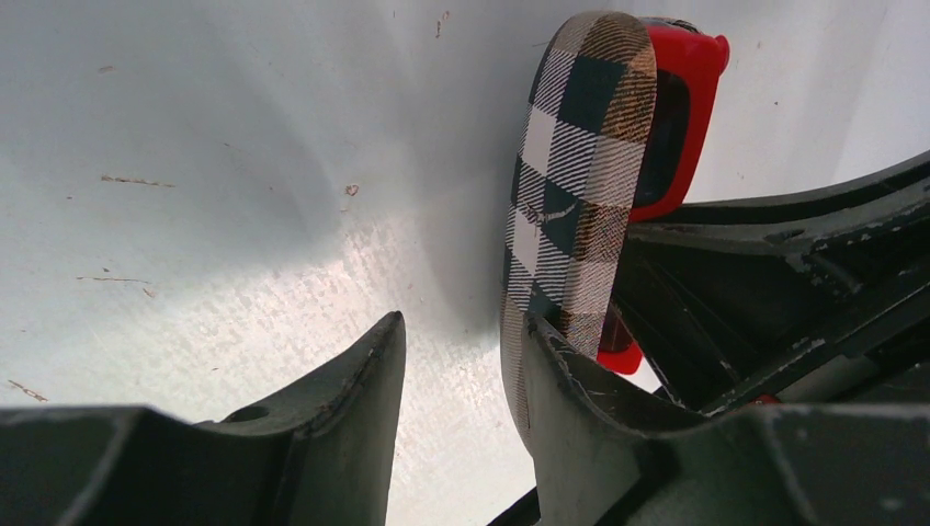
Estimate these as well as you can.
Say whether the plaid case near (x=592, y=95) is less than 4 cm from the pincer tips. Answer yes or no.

No

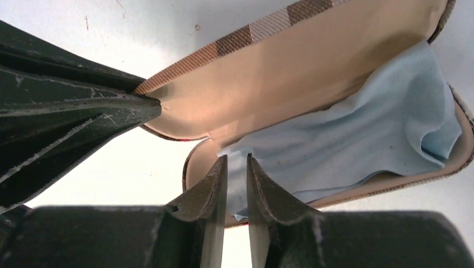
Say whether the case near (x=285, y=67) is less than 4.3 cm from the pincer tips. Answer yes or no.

No

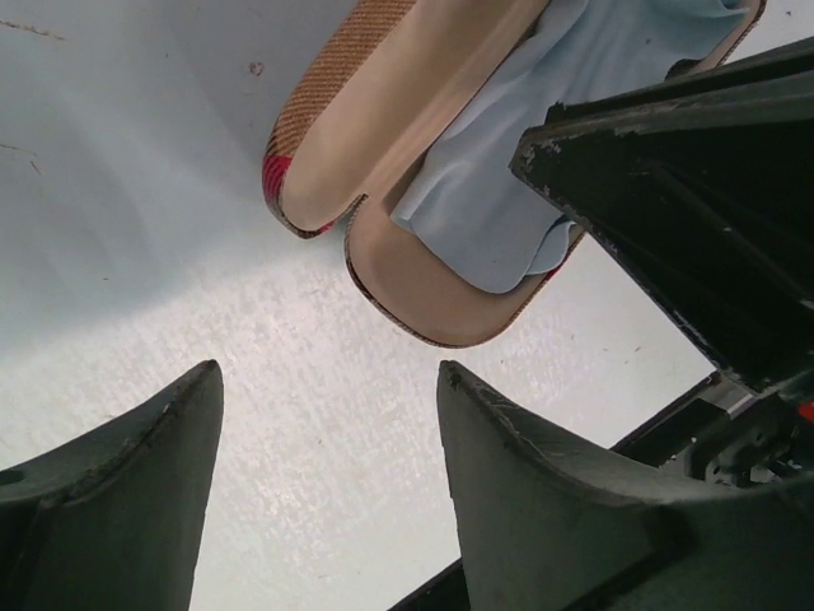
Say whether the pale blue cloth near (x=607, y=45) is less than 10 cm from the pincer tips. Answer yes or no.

No

